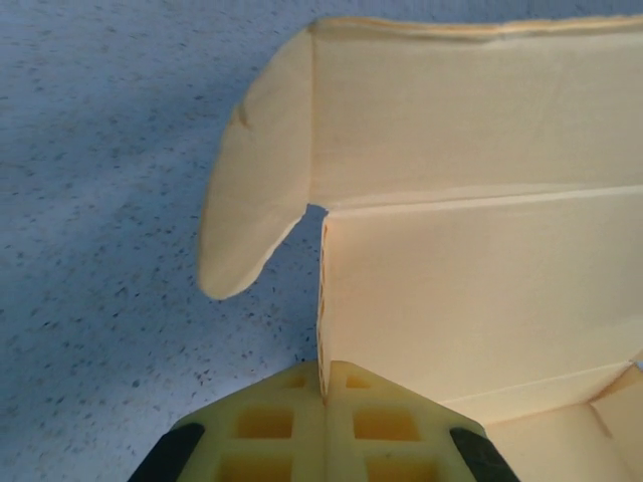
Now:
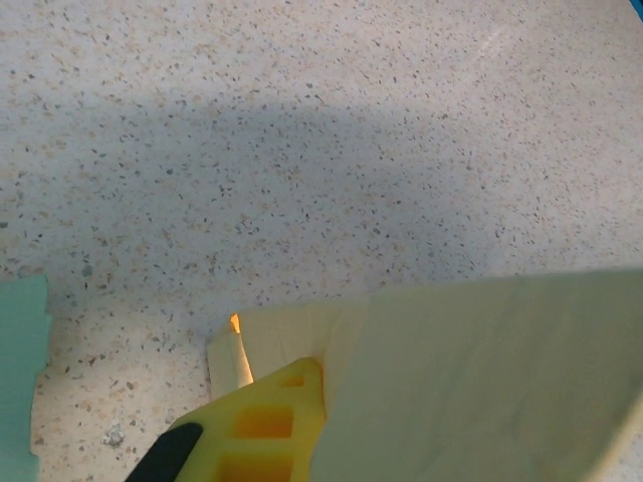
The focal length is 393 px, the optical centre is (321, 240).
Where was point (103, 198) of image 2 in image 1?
[77, 451]
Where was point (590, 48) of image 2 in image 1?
out of view
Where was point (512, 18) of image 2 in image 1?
out of view
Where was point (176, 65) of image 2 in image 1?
[101, 249]
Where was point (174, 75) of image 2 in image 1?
[103, 262]
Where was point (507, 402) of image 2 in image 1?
moved
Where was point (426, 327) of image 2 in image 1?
moved
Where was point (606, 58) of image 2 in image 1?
out of view
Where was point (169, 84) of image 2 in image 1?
[101, 277]
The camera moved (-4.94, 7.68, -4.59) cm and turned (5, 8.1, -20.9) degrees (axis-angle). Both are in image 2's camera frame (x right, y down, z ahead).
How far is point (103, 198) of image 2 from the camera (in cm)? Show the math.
In image 1: (77, 451)
Lens distortion: small
With the camera's turn undone = (77, 451) rotated by (-5, -8.1, 20.9) degrees = (-101, 395)
Shift in x = -101 - 103 = -204 px
Pixels from centre = -101 - 321 = -422 px
Depth = (focal length × move right - pixels from centre × move ahead) / shift = (393 × (-4.94) - (-422) × (-4.59)) / (-204) = (-1941.42 - 1936.98) / (-204) = -3878.4 / (-204) = 19.0 cm
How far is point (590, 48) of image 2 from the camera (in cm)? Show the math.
In image 1: out of view, so can't triangulate
Estimated depth ≈ 41.8 cm
